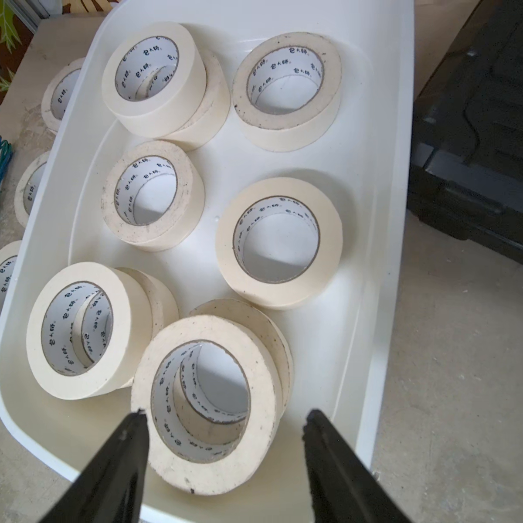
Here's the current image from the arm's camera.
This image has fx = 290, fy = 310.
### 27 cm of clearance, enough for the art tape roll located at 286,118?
Yes

